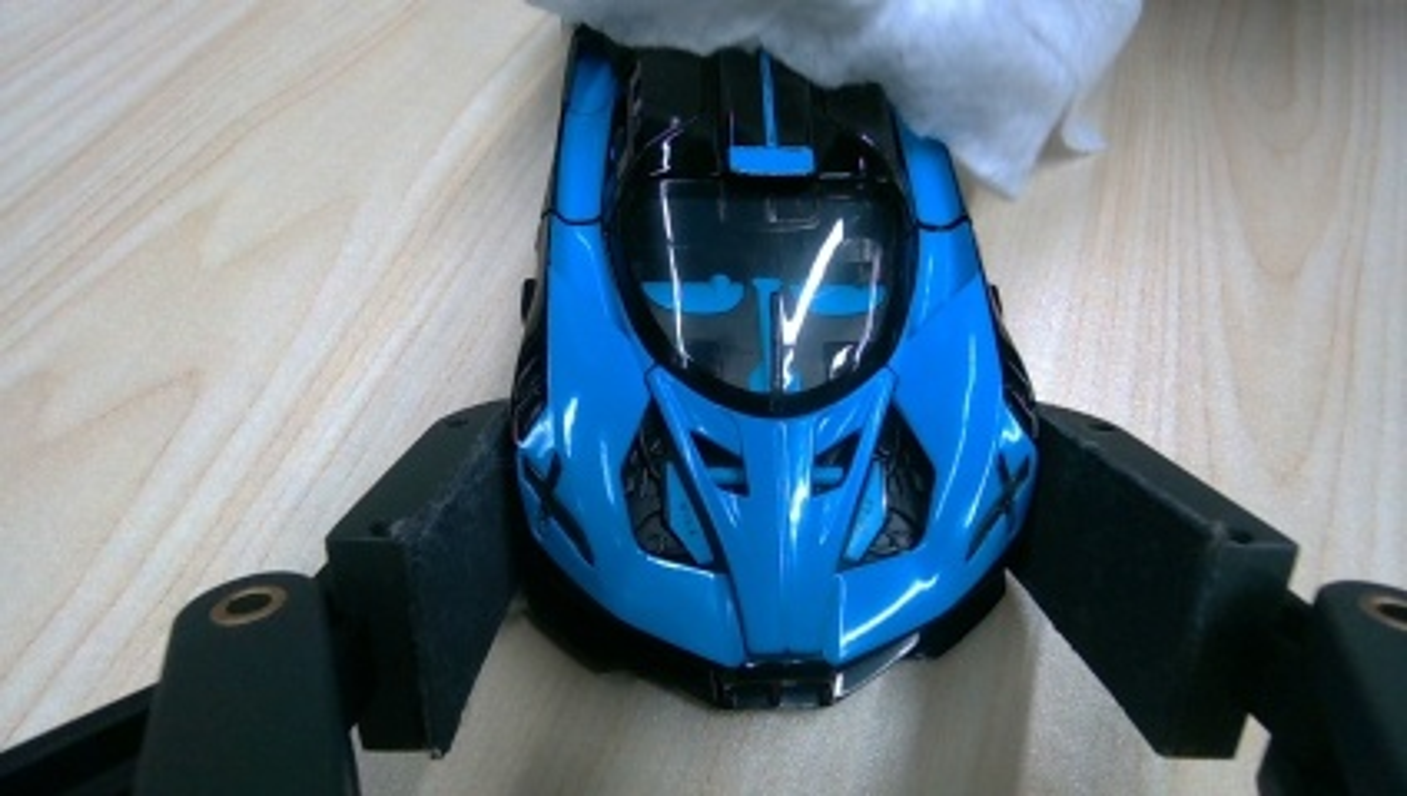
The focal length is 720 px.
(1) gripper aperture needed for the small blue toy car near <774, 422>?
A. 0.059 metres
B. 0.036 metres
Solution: A.
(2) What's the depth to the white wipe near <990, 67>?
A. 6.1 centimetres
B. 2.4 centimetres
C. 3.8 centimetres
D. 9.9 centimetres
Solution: D.
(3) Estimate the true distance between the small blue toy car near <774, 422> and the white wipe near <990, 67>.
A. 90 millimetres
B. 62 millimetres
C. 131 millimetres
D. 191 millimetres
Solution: B.
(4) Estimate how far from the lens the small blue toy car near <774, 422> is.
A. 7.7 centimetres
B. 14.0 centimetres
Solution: A.
